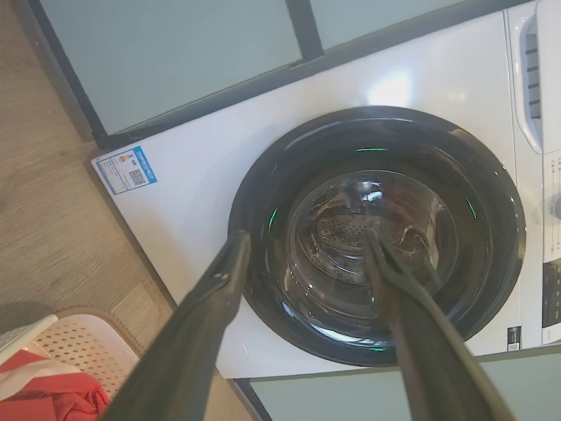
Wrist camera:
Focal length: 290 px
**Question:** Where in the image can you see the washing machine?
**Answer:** (443, 70)

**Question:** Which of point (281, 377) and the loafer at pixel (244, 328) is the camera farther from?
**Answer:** Not in frame

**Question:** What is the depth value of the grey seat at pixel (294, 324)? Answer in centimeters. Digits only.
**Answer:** Not in view

